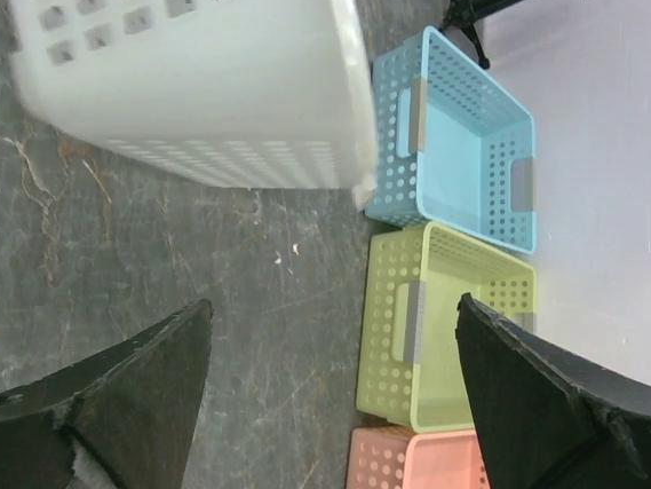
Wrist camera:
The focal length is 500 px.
camera-nearest of the surface at (131, 277) and the basket at (200, 79): basket at (200, 79)
sensor-to-surface at (55, 307) distance (inches): 12.8
the surface at (620, 403)-to-surface at (342, 452) depth gap (inches): 17.2
the surface at (290, 250) depth (inches): 18.6
